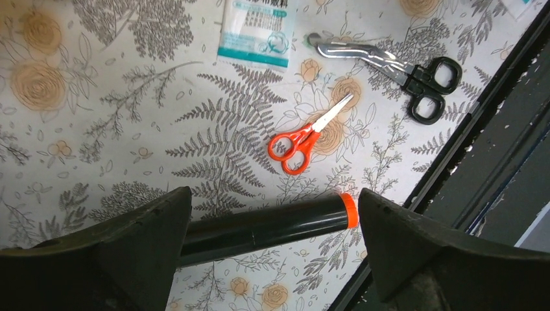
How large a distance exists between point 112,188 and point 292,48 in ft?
0.656

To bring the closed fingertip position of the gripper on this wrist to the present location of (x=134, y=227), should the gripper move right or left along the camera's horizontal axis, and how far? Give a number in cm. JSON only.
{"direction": "left", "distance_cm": 4.4}

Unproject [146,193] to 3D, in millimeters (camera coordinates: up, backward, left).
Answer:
(-31, -250, 117)

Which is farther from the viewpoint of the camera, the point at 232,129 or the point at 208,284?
the point at 208,284

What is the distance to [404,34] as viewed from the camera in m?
0.247

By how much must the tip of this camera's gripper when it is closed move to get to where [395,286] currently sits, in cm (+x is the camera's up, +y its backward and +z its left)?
(-2.7, 5.0, -4.5)

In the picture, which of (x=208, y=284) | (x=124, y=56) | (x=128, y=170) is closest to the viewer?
(x=124, y=56)

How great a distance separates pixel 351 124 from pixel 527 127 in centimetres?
18.7

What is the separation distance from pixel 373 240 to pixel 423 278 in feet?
0.140

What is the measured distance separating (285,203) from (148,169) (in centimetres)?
12.8

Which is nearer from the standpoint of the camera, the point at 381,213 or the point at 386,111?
the point at 381,213

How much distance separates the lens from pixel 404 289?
0.093 m

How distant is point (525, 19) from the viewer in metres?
0.256

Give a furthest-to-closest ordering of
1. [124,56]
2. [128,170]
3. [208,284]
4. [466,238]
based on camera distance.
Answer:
[208,284]
[128,170]
[124,56]
[466,238]

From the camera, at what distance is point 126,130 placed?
0.236 meters

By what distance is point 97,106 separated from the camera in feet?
0.752

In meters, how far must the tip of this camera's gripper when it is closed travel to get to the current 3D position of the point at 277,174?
0.112

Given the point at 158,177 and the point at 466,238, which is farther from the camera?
the point at 158,177

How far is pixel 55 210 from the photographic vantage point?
0.799ft

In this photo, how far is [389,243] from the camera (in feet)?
0.345

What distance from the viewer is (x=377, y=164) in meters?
0.271

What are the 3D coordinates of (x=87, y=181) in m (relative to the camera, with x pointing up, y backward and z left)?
(-0.020, -0.241, 0.165)

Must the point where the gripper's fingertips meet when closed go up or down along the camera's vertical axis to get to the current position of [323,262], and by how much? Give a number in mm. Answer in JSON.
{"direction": "down", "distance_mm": 89}

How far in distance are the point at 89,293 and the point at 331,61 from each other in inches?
9.15

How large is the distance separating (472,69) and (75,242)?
0.323 metres

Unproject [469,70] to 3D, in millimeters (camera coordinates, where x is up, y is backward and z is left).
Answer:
(84, -261, -183)

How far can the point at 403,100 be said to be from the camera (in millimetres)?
260
